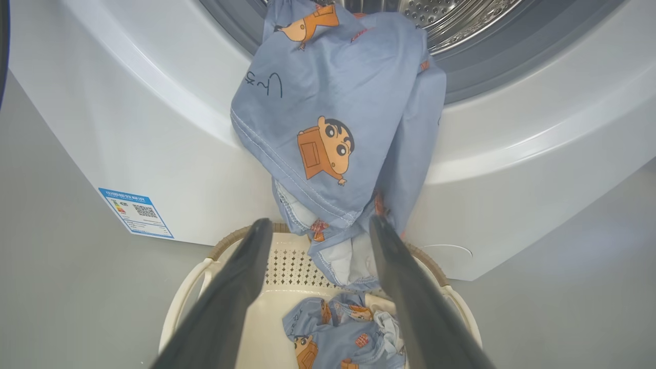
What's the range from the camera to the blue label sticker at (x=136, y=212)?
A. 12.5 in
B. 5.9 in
A
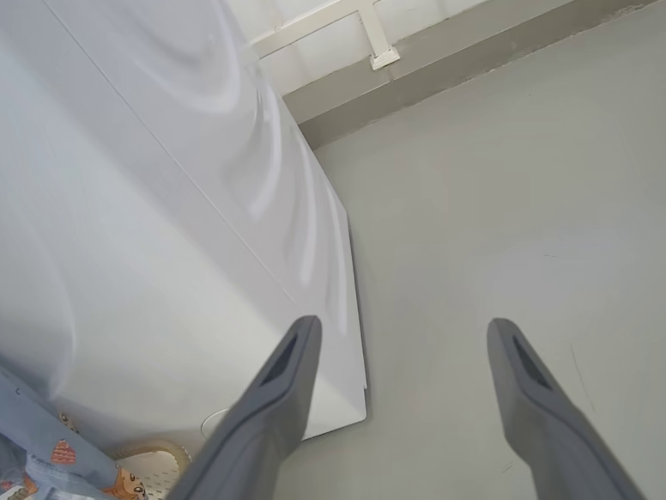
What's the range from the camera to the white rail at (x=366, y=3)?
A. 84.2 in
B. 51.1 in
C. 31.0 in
C
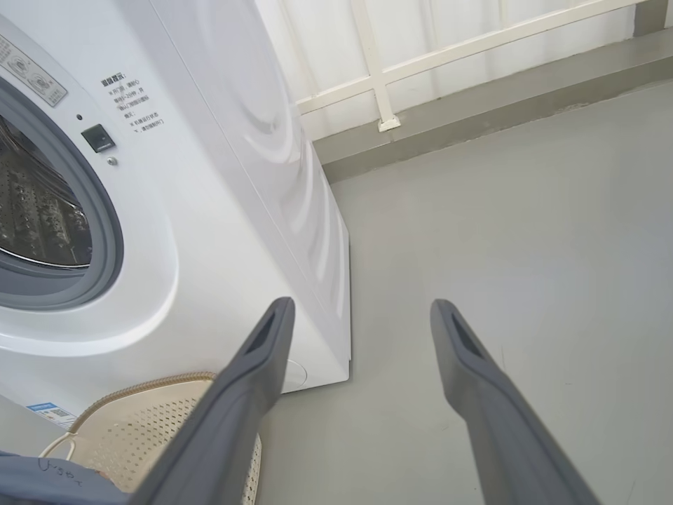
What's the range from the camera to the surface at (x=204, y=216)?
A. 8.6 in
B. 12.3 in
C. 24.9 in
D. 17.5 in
B
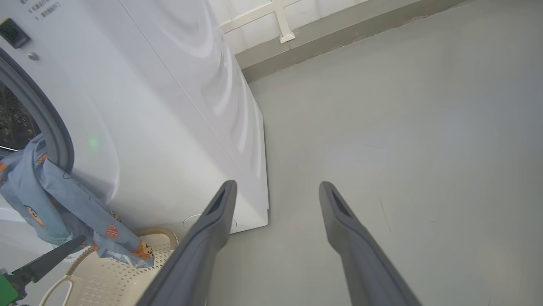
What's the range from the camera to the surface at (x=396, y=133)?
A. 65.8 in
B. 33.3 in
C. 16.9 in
C
